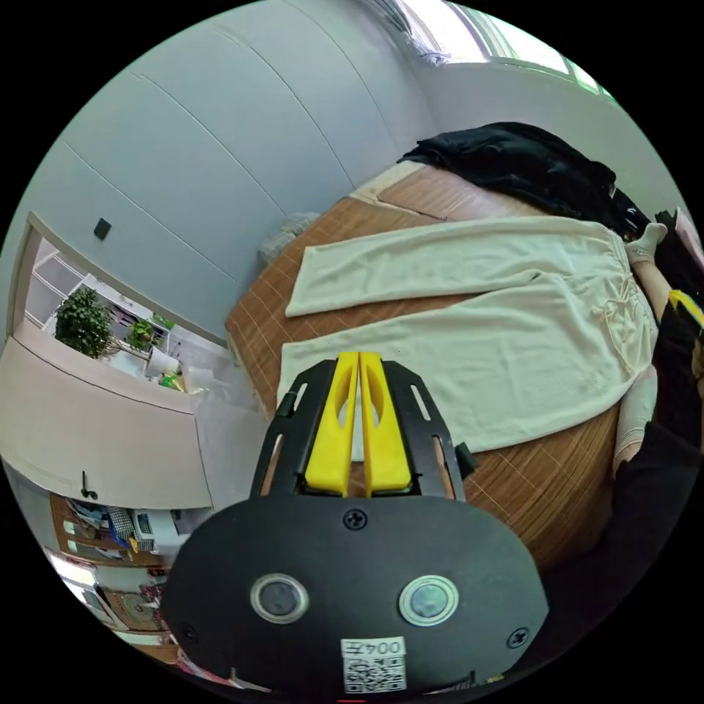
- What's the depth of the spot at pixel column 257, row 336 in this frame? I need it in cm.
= 74.1
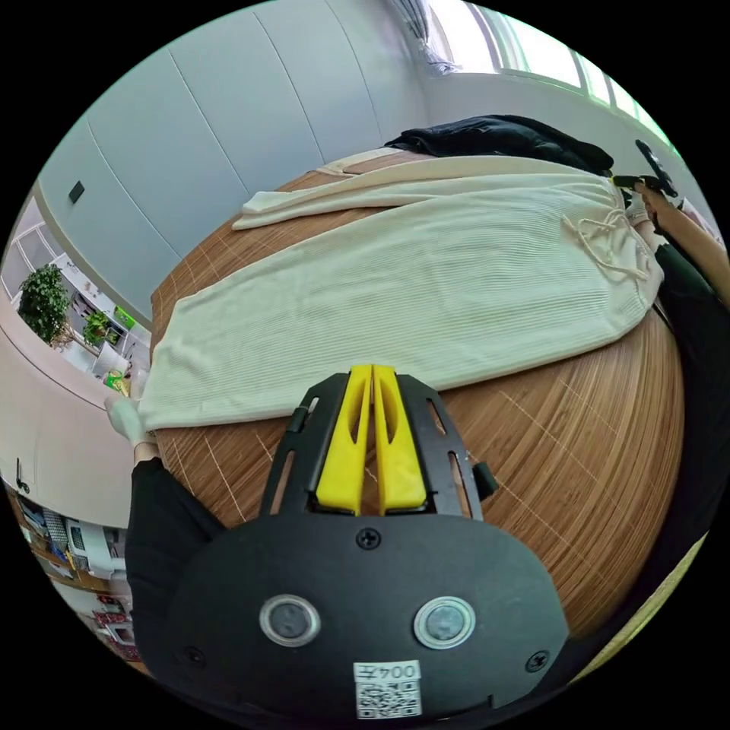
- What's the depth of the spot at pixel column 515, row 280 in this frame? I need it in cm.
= 24.0
